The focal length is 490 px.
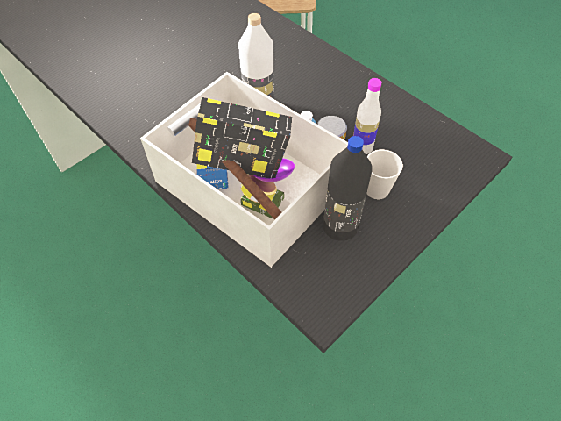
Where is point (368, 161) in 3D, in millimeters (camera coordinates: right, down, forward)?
(182, -100, 1016)

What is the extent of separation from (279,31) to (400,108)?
511mm

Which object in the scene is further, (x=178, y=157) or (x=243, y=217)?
(x=178, y=157)

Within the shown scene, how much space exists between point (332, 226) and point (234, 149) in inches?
11.51

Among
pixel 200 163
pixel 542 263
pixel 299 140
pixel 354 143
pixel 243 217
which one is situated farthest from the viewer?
pixel 542 263

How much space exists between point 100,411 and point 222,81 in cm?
135.0

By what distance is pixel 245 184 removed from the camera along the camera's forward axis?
3.774 feet

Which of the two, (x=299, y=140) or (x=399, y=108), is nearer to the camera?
(x=299, y=140)

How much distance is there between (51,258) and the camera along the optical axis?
223.1 cm

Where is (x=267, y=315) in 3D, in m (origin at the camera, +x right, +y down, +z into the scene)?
(-0.054, 0.442, 2.075)

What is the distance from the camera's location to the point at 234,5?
173.9cm

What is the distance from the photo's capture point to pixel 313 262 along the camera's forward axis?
46.09 inches

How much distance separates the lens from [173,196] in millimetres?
1279

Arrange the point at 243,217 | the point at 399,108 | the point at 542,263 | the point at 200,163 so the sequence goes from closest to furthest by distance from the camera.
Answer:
1. the point at 243,217
2. the point at 200,163
3. the point at 399,108
4. the point at 542,263

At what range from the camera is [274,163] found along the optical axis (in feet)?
3.78

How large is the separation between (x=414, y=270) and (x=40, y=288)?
5.391ft

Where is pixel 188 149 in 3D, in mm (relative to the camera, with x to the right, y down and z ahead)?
(-249, -165, 1336)

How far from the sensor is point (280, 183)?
1.30m

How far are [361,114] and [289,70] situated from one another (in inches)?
15.85

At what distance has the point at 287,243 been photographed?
3.814 ft

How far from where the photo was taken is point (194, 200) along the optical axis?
3.959 feet

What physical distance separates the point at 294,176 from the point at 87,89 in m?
0.71

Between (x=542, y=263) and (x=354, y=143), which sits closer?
(x=354, y=143)
